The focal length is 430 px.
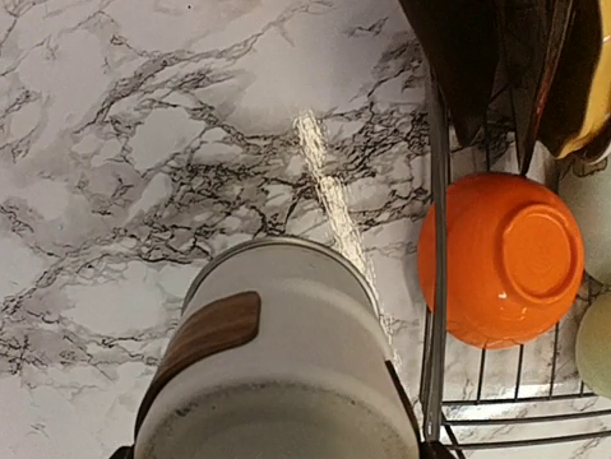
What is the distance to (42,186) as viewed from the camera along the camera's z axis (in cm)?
28.7

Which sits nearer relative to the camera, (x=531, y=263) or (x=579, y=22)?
(x=579, y=22)

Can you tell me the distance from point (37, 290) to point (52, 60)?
0.616 feet

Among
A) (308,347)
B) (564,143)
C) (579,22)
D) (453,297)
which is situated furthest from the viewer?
(453,297)

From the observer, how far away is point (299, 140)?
293mm

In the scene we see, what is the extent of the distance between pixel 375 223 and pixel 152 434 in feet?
0.750

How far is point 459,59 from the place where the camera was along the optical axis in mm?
176

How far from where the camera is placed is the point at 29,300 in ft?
0.920

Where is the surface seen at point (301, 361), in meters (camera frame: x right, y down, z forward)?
(-0.001, 0.026, 0.083)

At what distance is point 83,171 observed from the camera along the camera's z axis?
0.946 feet

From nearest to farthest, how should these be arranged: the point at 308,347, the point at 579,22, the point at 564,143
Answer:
the point at 308,347, the point at 579,22, the point at 564,143

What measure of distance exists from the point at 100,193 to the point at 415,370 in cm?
25.8

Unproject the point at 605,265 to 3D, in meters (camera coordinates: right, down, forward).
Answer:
(0.211, 0.023, 0.253)

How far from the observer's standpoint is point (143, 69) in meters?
0.295

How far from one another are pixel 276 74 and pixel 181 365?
0.826 feet

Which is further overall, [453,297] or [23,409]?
[23,409]

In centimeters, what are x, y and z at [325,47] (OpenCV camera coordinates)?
(1.6, -13.3, 29.8)

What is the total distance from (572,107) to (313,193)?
0.172 m

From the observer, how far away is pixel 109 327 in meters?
0.281

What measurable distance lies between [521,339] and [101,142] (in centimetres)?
31.7

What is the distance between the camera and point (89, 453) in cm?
27.3

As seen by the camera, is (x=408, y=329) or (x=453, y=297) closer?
(x=453, y=297)

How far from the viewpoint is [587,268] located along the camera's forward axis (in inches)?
10.39
